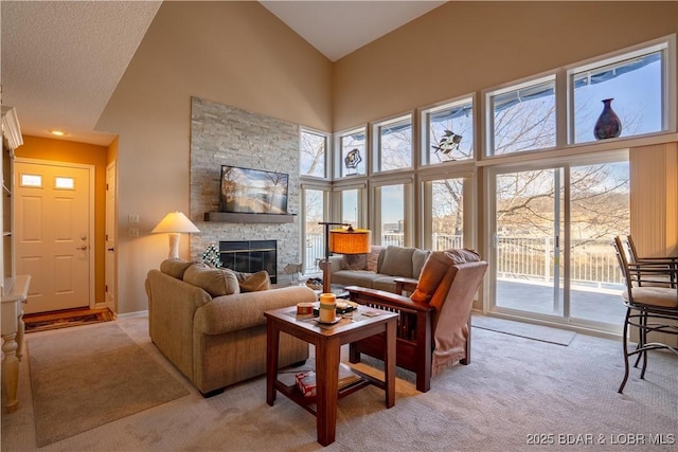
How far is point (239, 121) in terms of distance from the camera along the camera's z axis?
5543mm

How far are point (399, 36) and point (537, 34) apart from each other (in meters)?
2.28

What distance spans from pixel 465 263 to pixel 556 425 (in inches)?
44.2

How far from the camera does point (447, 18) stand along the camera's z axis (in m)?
5.09

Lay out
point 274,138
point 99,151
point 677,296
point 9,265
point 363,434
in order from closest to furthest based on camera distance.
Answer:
point 363,434 → point 677,296 → point 9,265 → point 99,151 → point 274,138

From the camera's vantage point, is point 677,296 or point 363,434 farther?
point 677,296

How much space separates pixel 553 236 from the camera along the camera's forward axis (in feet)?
13.6

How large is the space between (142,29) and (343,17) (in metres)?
4.62

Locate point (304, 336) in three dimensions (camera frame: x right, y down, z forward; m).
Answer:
(-0.21, 0.66, 2.01)

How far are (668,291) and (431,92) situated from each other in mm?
3970

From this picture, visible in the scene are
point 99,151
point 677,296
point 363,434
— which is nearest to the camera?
point 363,434

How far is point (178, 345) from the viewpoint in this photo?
8.74ft

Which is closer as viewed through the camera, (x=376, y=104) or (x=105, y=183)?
(x=105, y=183)

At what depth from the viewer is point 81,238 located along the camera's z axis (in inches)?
188

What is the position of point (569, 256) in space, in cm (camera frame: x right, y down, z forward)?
(274, 37, 401)

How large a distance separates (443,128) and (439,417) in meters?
4.33

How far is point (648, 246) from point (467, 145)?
244 cm

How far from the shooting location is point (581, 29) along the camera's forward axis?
389 centimetres

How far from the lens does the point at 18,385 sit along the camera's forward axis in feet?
7.97

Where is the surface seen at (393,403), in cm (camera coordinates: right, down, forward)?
(36, 117, 222)

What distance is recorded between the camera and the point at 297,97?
6.40m

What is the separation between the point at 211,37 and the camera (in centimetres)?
525

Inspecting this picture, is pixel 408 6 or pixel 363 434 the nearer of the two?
pixel 363 434
